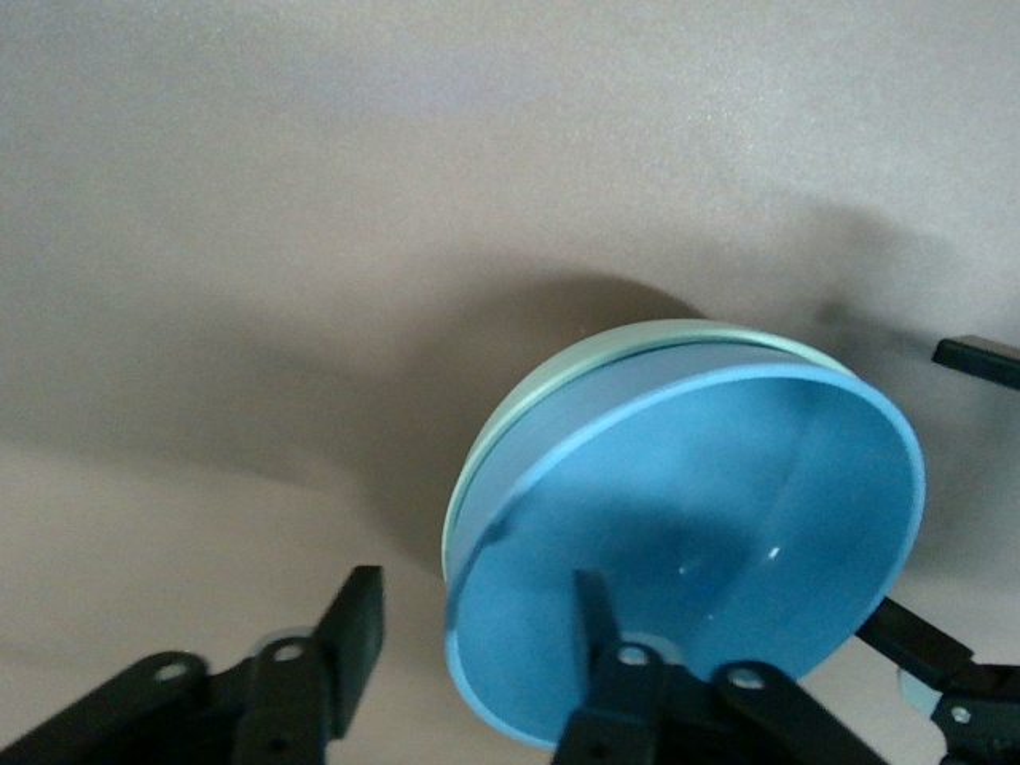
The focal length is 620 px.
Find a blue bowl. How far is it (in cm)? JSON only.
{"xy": [738, 485], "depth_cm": 20.0}
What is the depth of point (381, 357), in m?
0.202
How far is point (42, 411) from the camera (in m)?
0.201
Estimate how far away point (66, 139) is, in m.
0.169
